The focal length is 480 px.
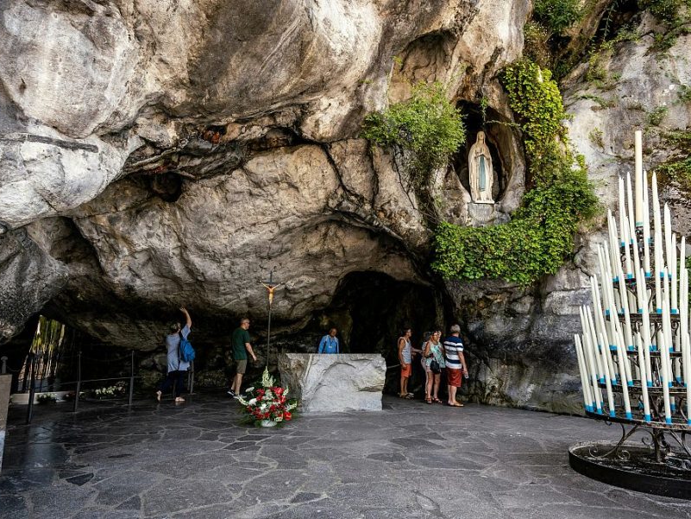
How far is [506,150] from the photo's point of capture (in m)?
11.4

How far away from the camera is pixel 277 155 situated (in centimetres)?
873

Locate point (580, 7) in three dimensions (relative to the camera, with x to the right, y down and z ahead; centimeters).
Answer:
(563, -604, 1138)

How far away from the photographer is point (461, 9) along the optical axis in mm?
8694

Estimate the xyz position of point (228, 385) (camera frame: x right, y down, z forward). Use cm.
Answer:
(-318, 344, 1334)

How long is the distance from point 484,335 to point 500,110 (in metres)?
5.05

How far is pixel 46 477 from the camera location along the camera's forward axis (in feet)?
15.5

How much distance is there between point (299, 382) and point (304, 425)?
1262 millimetres

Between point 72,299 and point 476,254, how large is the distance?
865cm

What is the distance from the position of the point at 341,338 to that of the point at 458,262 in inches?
220

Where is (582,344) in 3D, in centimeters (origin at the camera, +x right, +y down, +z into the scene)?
(287, 103, 572)

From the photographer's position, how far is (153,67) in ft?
17.7

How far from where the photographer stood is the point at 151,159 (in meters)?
6.69

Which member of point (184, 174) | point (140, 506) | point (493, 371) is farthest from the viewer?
point (493, 371)

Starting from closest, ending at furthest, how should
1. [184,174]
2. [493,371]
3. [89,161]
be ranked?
1. [89,161]
2. [184,174]
3. [493,371]

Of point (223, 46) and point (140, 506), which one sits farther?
point (223, 46)

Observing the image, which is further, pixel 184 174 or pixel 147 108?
pixel 184 174

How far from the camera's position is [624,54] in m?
11.3

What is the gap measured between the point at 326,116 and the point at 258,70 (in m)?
1.96

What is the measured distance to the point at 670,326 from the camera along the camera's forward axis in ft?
14.6

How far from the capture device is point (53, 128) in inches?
192

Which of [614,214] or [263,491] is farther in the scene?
[614,214]

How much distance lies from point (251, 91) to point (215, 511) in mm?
4747
